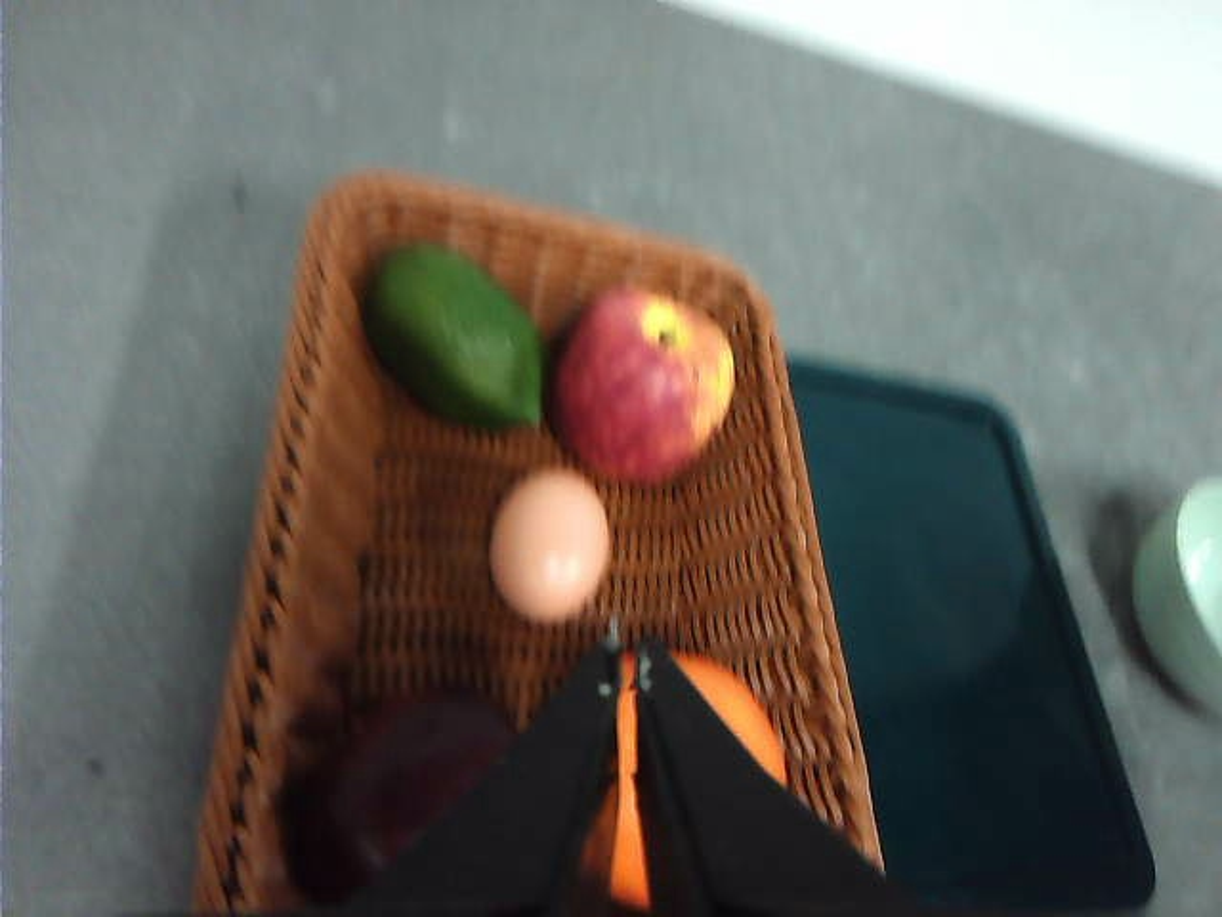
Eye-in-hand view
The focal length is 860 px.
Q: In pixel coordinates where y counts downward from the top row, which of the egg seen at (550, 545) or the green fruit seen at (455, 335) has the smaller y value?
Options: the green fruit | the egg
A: the green fruit
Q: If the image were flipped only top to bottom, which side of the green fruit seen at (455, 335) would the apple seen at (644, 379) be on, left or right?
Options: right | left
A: right
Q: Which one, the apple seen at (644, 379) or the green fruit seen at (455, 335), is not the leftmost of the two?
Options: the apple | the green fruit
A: the apple
